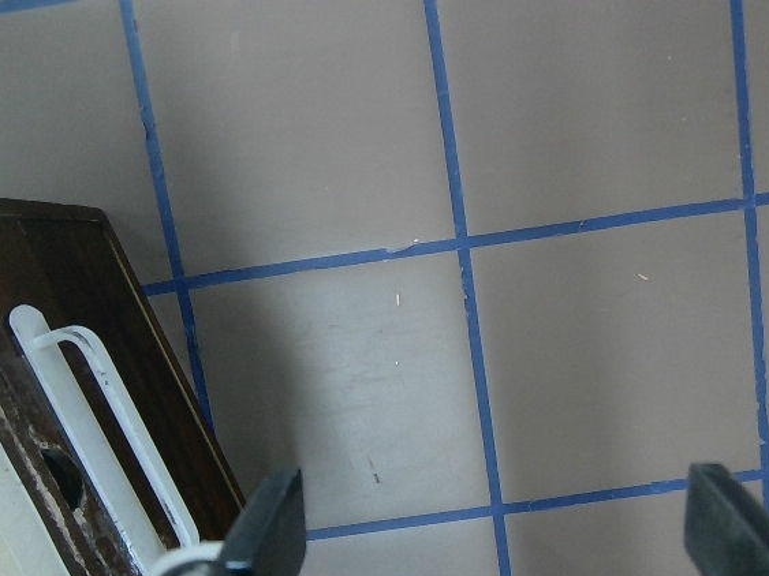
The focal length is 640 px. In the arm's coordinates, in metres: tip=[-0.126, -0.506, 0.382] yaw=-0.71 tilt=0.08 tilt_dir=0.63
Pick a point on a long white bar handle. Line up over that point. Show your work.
Long white bar handle: at (37, 340)
Where the gripper would land: (464, 315)
Gap right in the image ≈ -0.248 m
Gap up in the image ≈ 0.007 m (measured in the arm's xy plane; from this camera angle, the point appears below the landing spot)
Image right, in the arm's axes = (cos(yaw), sin(yaw)) = (cos(-0.71), sin(-0.71)) = (0.758, -0.652)
Image up, in the arm's axes = (-sin(yaw), cos(yaw)) = (0.652, 0.758)
Move = gap right · image right + gap up · image up = -0.248 · (0.758, -0.652) + 0.007 · (0.652, 0.758) = (-0.183, 0.167) m
Goal = tip + move = (-0.126, -0.506) + (-0.183, 0.167) = (-0.309, -0.339) m
Length of the move = √((-0.183)² + 0.167²) = 0.248 m
Lined up already (within 0.02 m)? 0.248 ≥ 0.02, so no
